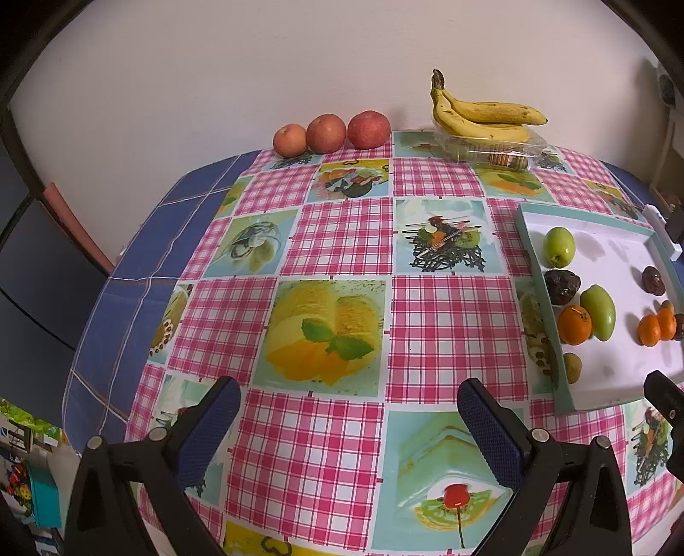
Between the surface at 549,397 and the surface at 378,288, the one that comes first in depth is the surface at 549,397.
In this photo, of the surface at 517,218 and the surface at 387,110, the more distant one is the surface at 387,110.
The depth at the surface at 309,330 is 24.1cm.
The surface at 213,339 has a depth from the camera of 25.5cm.
The direct distance between the surface at 387,110 and the surface at 309,330 works out to 45.9cm.
